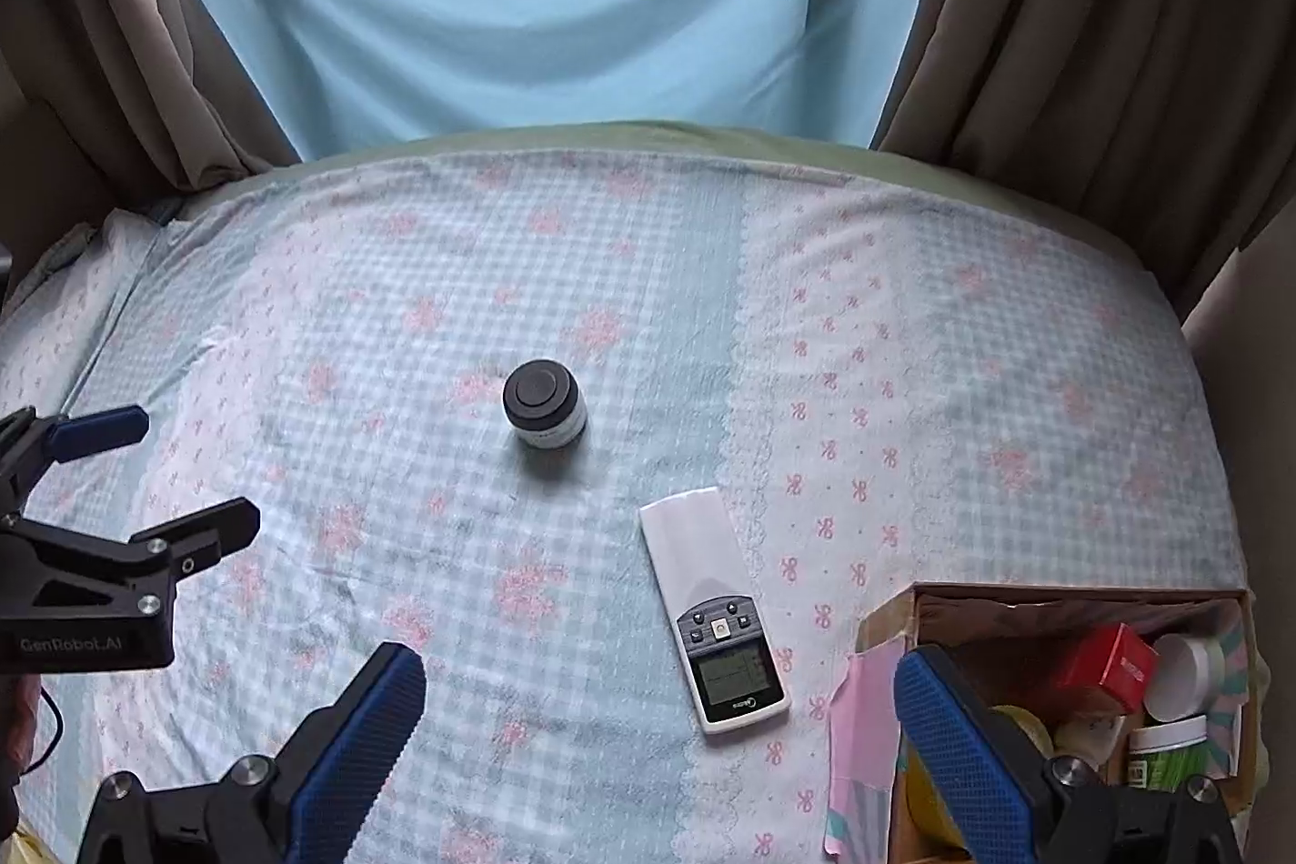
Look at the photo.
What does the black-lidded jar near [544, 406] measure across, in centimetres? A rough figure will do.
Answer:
Roughly 5 cm
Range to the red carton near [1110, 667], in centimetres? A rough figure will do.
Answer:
Roughly 23 cm
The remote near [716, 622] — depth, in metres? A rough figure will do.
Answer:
Roughly 0.34 m
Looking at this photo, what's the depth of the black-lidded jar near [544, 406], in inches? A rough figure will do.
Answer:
Roughly 14 in
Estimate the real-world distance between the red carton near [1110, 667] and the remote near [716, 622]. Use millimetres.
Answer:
Roughly 256 mm
